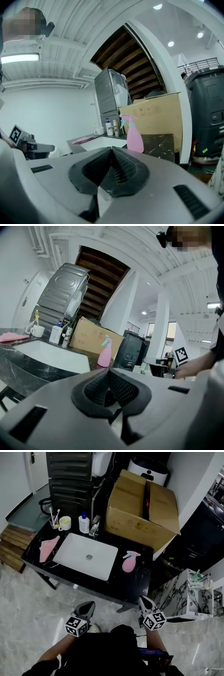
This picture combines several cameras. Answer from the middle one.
### distance camera the spray bottle at 105,352
I'd say 0.432 metres.

### I'd like the distance from the camera to the point at 113,390.
It's 0.087 metres away.

### Tell me which of the point at 101,372 and the point at 92,345 sits nearer to the lens.
The point at 101,372 is closer to the camera.

### If I'm looking through this camera, how far away is the point at 117,337?
0.745 metres.

### If I'm looking through this camera, how far away is the point at 119,385?
It's about 0.078 metres away.

### i need the depth for the point at 55,291
About 0.613 metres.

### i need the depth for the point at 163,303
The camera is 1.291 metres from the point at 163,303.

